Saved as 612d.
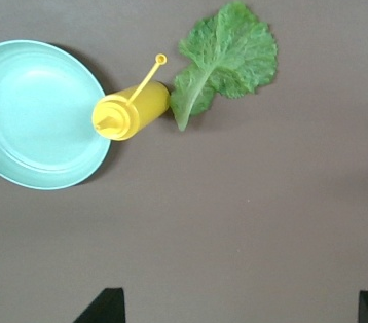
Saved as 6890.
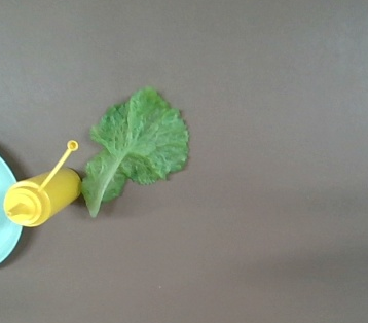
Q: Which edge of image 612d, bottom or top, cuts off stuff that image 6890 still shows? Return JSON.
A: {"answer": "top"}
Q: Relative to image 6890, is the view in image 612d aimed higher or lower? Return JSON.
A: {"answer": "lower"}
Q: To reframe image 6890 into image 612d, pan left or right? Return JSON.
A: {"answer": "left"}
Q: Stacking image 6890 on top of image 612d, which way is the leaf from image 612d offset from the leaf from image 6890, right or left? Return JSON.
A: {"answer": "right"}
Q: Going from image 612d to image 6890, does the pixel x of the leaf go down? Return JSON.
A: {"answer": "yes"}
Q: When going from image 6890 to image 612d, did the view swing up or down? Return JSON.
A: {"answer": "down"}
